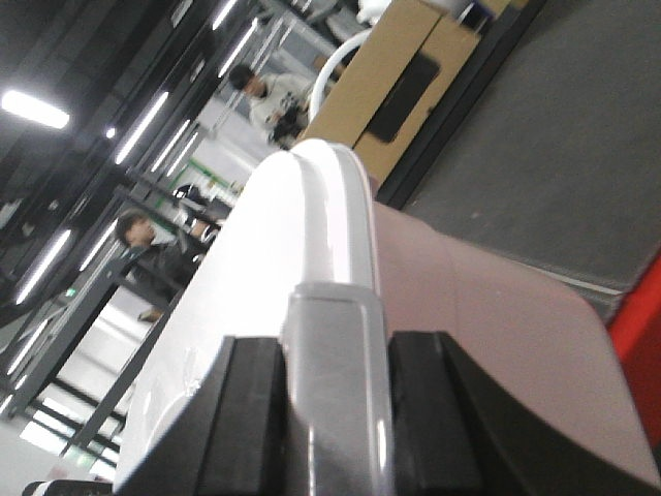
What's the straight distance from the point at (421, 345) over to the point at (300, 433) in mm? A rough figure will do.
Answer:
29
What's the straight distance from the point at (355, 98) over to the point at (409, 56) in mm? A rough figure will do.
Answer:
142
What's the straight distance from the point at (261, 345) over to the point at (610, 53) in mm? A rough figure will do.
Answer:
823
What's the distance to the point at (610, 53) from the camera position in mm? A rough figure will do.
Answer:
746
Determine whether the point at (261, 345) is located at a distance greater than 53 mm from the camera. Reply YES or NO.
Answer:
YES
